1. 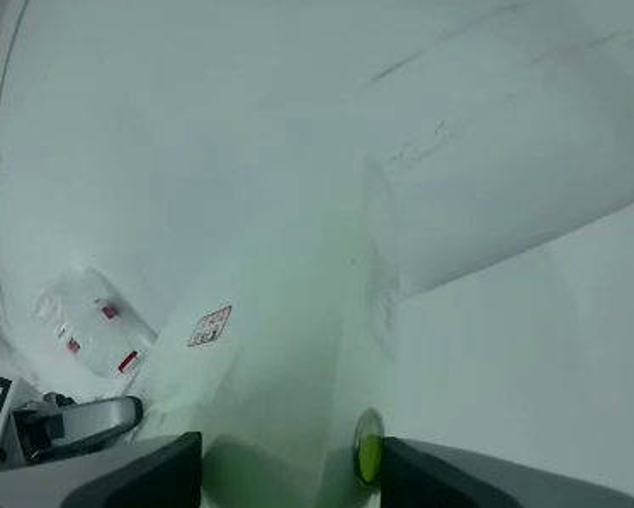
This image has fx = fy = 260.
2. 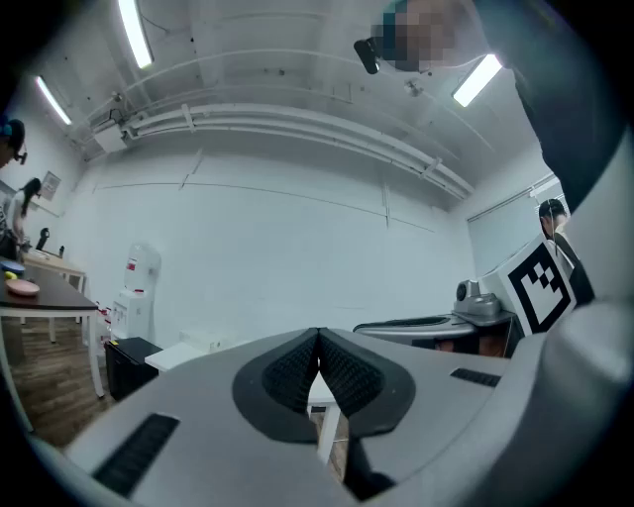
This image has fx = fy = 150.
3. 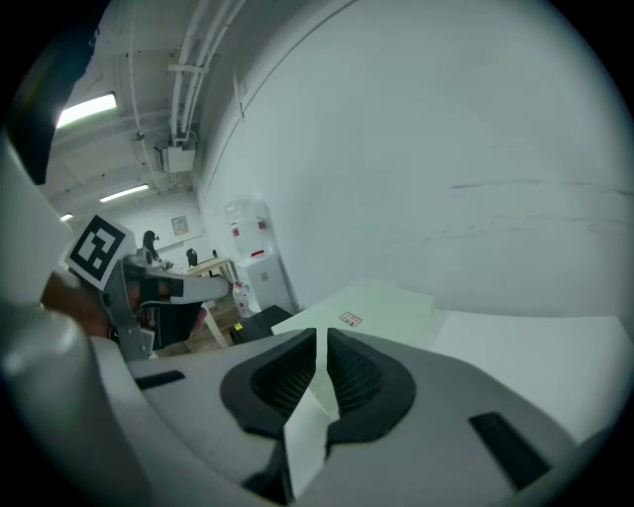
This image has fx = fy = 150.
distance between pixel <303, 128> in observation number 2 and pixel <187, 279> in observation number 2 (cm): 190.9
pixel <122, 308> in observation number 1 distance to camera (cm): 89.1
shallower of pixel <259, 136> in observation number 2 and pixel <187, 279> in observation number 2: pixel <187, 279> in observation number 2
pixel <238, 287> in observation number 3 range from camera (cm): 174.8
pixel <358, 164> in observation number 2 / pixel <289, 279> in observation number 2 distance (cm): 179.1
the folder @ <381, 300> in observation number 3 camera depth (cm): 35.1
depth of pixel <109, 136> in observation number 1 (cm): 58.7
